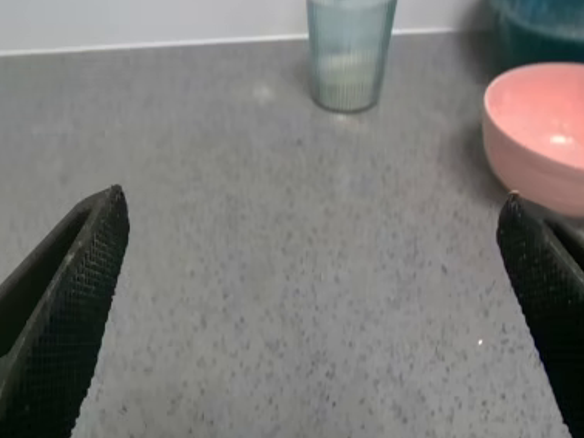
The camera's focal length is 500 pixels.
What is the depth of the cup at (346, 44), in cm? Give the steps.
True span ≈ 7.3 cm
Opposite edges: (309, 44), (388, 44)
Span in pixels = 388 − 309 = 79 px
Distance = focal length × true span / span in pixels = 500 × 7.3 / 79 = 46.2 cm
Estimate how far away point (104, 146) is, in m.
0.49
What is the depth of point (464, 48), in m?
0.60
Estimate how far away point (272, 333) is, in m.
0.32
